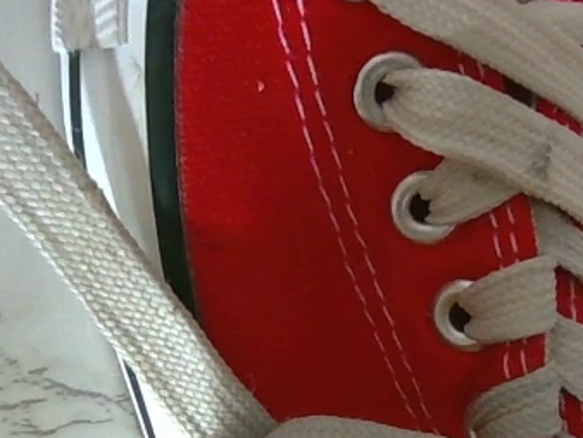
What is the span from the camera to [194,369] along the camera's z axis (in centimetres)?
7.9

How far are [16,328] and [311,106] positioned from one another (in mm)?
53

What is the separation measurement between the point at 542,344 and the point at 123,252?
2.07 inches

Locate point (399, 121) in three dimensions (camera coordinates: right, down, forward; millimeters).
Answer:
(13, -12, 83)

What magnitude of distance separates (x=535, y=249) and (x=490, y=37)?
2.6 cm

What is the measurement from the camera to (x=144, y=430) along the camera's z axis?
10.7 centimetres

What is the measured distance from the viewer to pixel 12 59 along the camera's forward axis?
94 millimetres

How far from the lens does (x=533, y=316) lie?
0.269ft

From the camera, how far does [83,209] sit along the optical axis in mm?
82

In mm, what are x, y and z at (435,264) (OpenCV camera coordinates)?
(18, 6, 86)

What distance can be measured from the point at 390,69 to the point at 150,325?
0.137ft

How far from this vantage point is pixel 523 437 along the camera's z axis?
0.082 meters

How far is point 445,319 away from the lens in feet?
0.280

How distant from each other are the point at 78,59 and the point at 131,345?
3.6 centimetres

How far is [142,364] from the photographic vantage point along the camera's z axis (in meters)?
0.082

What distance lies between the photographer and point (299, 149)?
0.270ft

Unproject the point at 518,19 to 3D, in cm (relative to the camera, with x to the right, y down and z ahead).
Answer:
(2.7, -2.4, 8.4)
